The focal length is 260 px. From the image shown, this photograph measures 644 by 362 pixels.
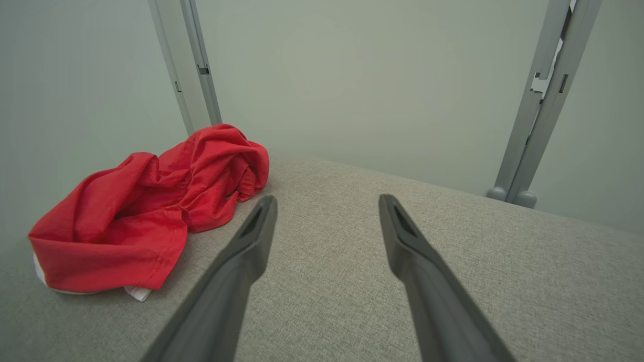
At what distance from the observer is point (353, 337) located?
182mm

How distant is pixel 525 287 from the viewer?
21.1cm

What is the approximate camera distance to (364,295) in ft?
0.69

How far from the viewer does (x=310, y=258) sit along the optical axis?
247 mm

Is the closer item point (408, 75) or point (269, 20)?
point (408, 75)

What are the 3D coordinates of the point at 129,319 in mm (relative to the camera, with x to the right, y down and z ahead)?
(-160, 115, 206)

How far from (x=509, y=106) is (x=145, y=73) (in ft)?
2.87

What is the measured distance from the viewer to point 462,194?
1.126 feet

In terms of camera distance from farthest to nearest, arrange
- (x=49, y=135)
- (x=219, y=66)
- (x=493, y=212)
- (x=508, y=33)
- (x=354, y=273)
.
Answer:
(x=219, y=66), (x=49, y=135), (x=508, y=33), (x=493, y=212), (x=354, y=273)

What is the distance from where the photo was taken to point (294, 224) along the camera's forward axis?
291mm

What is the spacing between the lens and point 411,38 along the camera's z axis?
52.9 cm

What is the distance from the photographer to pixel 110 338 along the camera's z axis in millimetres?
194

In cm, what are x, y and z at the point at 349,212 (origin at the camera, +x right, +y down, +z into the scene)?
(3.3, 3.8, 30.8)

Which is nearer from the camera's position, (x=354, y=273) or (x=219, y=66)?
(x=354, y=273)

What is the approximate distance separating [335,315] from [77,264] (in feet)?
0.74

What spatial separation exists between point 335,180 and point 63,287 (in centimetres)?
31.7

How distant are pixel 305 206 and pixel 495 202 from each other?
0.24 m

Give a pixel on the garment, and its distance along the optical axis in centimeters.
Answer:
(145, 214), 27.1 centimeters
